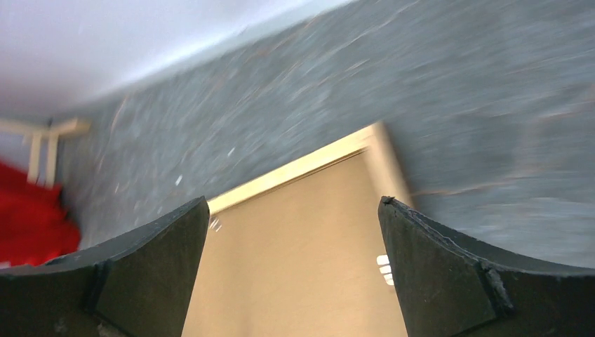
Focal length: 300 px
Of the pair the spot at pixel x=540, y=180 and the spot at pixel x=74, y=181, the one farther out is the spot at pixel x=74, y=181.
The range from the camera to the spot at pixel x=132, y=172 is forty-six centimetres.
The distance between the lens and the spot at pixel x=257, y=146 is thirty-three centimetres.
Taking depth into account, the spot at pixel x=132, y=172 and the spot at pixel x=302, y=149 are thirty-one centimetres apart.
